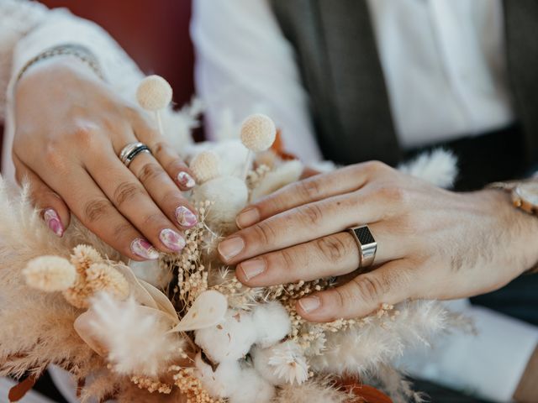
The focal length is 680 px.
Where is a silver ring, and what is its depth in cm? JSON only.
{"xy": [365, 245], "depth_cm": 39.6}
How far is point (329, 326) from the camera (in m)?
0.374
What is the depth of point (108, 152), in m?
0.411
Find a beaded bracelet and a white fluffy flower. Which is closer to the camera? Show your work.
Beaded bracelet: at (69, 52), depth ≈ 50.0 cm
White fluffy flower: at (130, 335), depth ≈ 31.7 cm
Compare the depths: 31.7 < 50.0
Answer: white fluffy flower
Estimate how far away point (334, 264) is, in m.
0.388
